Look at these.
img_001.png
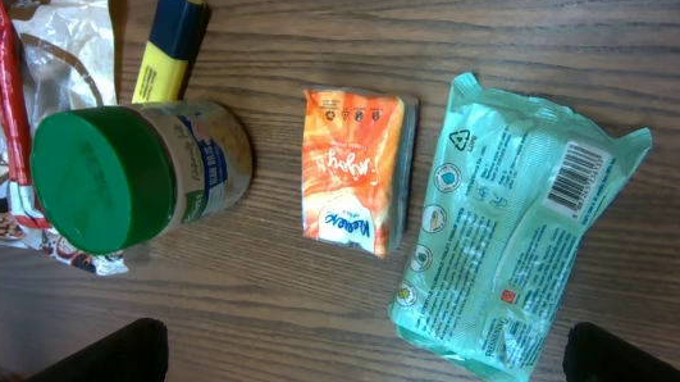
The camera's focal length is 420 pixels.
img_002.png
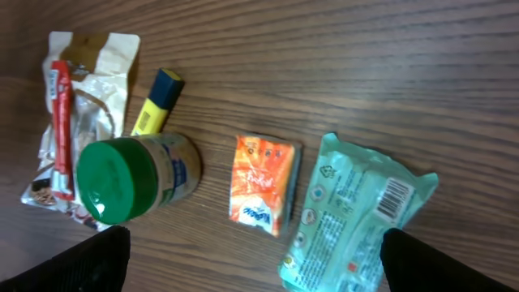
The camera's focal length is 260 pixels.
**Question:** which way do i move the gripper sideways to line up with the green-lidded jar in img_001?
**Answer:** left

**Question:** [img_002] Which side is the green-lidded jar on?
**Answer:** left

